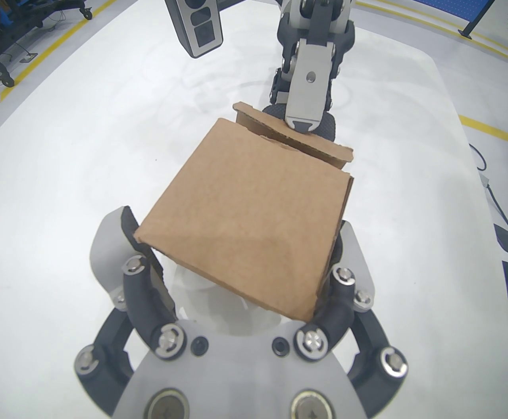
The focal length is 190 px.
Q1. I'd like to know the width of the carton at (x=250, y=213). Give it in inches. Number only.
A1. 3.4

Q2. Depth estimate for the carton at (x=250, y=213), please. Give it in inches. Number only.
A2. 3.6

